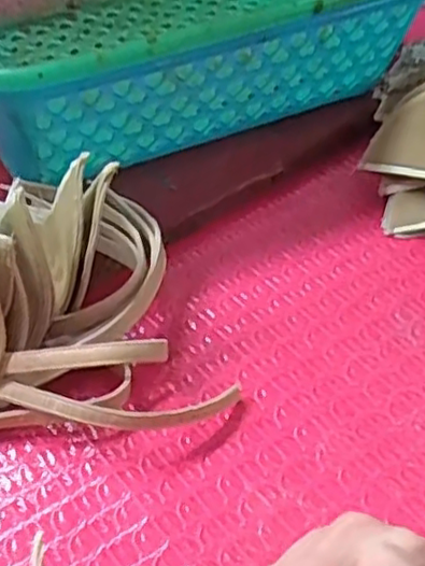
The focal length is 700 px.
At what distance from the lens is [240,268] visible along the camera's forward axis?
18.50 inches

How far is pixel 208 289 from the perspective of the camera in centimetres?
45.2

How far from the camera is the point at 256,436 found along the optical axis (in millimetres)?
373

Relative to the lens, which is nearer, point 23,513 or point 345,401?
point 23,513

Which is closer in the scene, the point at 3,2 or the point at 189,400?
the point at 189,400

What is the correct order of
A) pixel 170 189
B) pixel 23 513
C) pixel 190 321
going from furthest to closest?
pixel 170 189, pixel 190 321, pixel 23 513

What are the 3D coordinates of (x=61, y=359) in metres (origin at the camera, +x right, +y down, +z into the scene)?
(-0.074, 0.038, 0.339)

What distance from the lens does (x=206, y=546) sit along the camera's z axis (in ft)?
1.061

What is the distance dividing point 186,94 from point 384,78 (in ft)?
0.506

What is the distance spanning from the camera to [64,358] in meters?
0.339

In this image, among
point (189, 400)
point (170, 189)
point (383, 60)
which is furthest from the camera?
point (383, 60)

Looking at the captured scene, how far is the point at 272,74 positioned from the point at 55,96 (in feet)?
0.517

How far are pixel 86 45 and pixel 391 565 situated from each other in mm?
511

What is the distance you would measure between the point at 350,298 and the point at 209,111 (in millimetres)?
157

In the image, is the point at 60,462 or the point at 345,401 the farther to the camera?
the point at 345,401

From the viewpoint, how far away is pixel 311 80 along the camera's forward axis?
52.8 centimetres

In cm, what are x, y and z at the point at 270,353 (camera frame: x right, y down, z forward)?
(3.4, 4.2, 41.5)

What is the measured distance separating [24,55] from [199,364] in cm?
32.2

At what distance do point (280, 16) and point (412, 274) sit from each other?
0.575ft

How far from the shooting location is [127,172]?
1.570ft

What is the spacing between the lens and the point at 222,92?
19.16 inches

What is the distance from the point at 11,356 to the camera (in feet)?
1.146

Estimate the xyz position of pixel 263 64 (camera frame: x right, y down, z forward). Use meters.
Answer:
(0.031, -0.137, 0.486)
